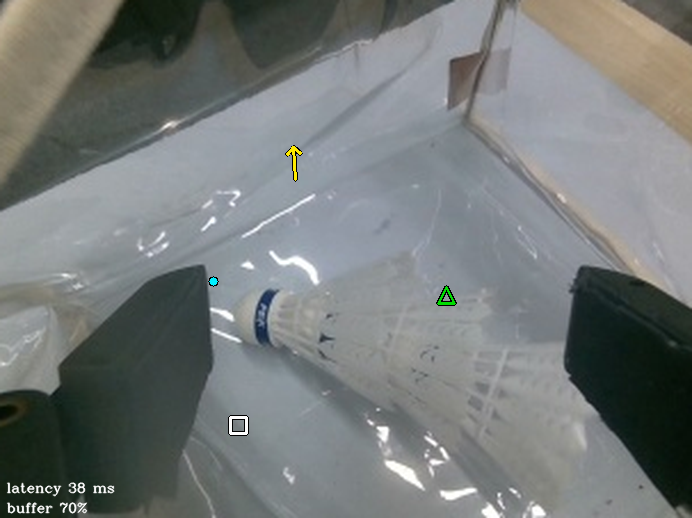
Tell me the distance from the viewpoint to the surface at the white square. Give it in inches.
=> It's roughly 8.3 inches from the lens.
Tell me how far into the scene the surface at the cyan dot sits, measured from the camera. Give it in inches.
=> About 9.7 inches.
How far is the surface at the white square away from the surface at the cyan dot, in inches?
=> I get 2.9 inches.
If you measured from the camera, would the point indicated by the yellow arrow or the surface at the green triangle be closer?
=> It's the surface at the green triangle.
